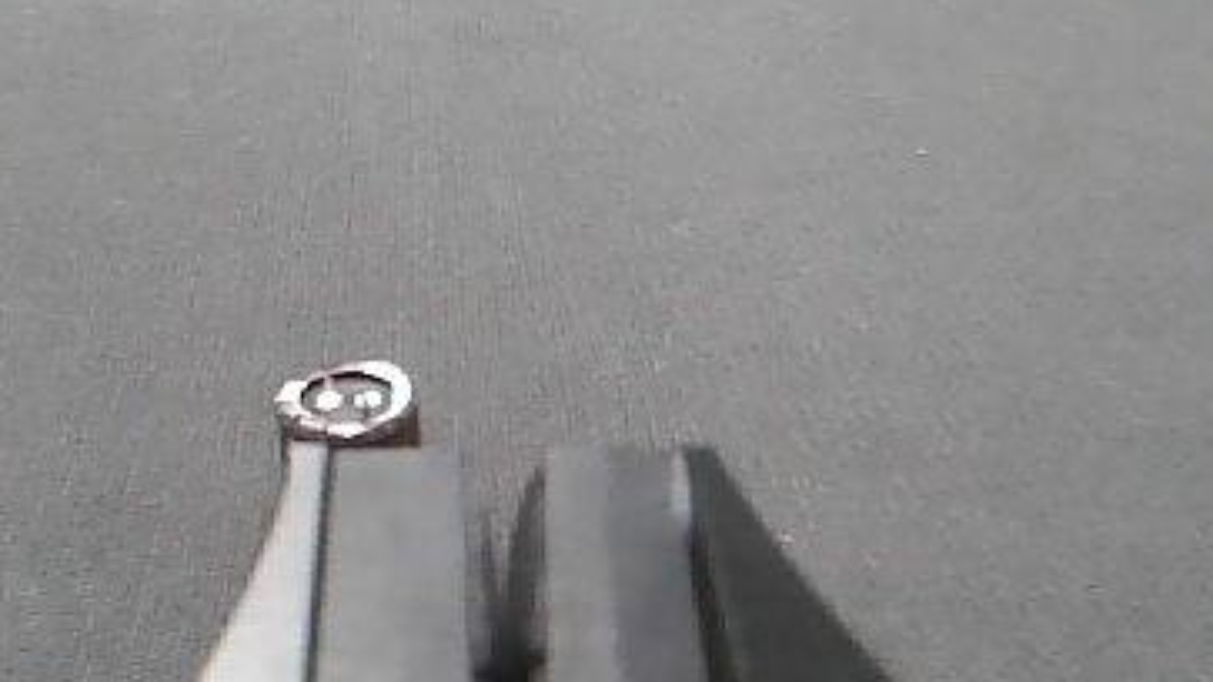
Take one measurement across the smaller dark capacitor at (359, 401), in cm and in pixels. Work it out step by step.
Real size ≈ 3.5 cm
Endpoints: (272, 401), (416, 401)
Size in pixels = 416 - 272 = 144 px
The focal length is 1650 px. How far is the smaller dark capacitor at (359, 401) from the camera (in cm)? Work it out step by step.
Distance = focal length * real size / size in pixels = 1650 * 3.5 / 144 = 40.1 cm
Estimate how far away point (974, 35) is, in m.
0.69
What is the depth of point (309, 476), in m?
0.11
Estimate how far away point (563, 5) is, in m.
0.74
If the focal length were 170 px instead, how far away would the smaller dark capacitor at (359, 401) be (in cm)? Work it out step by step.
Distance = focal length * real size / size in pixels = 170 * 3.5 / 144 = 4.1 cm
